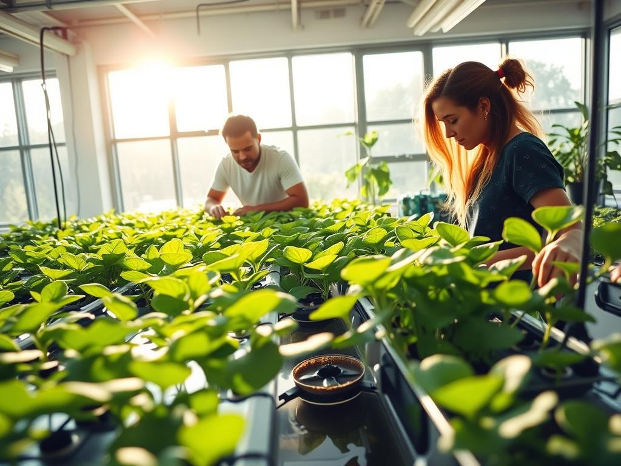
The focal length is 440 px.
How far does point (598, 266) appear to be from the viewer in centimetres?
209

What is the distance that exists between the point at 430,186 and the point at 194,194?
140 inches

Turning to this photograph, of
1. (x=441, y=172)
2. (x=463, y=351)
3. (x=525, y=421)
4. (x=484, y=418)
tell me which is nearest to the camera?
(x=525, y=421)

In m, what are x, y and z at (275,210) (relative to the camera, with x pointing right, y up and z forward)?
(-0.21, 0.13, 2.59)

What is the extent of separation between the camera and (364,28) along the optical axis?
598 centimetres

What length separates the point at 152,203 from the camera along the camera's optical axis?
6.81 m

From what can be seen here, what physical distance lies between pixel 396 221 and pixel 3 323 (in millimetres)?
1035

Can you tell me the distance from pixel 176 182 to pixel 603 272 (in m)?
6.50

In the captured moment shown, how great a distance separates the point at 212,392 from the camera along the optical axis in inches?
15.0

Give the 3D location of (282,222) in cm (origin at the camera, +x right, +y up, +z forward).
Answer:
(-12, 4, 188)

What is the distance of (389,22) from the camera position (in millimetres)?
5992

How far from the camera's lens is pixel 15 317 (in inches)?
21.8

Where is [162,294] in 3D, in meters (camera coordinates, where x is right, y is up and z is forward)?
(-0.20, -0.08, 0.59)

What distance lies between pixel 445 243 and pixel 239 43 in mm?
5987

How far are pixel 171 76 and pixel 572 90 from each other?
591 cm

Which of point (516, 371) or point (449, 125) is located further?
point (449, 125)

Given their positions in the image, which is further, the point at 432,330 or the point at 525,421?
the point at 432,330

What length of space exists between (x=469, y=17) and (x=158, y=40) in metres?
4.26

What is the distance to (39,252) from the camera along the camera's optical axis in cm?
123

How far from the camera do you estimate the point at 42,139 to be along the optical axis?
6820 millimetres

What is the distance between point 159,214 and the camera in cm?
292

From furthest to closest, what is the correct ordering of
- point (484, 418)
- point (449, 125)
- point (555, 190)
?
1. point (449, 125)
2. point (555, 190)
3. point (484, 418)

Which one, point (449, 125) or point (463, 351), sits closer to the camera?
point (463, 351)
